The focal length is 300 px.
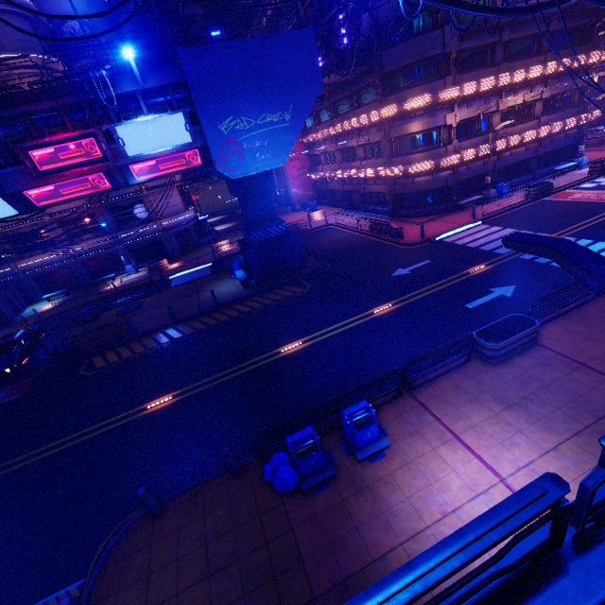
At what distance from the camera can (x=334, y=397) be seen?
356 inches

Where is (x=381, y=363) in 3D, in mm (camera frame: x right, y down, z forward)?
(3135, 2422, 12016)

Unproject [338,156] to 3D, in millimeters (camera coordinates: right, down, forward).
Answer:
(4395, -17638, 36531)

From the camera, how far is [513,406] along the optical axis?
8.78 m

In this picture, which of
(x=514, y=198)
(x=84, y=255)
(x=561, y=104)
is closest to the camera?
(x=514, y=198)

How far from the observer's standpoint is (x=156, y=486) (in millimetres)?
9477

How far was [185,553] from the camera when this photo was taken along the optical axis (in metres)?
7.39

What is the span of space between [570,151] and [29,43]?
5463 cm

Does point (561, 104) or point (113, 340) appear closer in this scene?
point (113, 340)

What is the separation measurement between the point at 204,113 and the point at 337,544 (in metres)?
18.7

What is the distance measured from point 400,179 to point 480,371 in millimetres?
22512

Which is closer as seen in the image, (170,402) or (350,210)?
(170,402)

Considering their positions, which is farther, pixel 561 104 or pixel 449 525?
pixel 561 104

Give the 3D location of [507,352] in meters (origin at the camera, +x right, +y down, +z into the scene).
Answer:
(6.93, 1.68, 10.25)

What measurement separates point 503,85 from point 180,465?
33.7 meters

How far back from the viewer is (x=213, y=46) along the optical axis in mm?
14953

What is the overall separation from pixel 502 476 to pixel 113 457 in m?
12.3

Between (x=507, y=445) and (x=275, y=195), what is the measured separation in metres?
51.0

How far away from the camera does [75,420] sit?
44.1 ft

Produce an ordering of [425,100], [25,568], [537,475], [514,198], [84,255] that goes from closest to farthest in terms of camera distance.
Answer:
[537,475] < [25,568] < [425,100] < [514,198] < [84,255]

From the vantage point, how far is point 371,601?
1459 mm

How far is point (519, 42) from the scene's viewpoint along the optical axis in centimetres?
2472

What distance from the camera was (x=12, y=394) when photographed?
663 inches
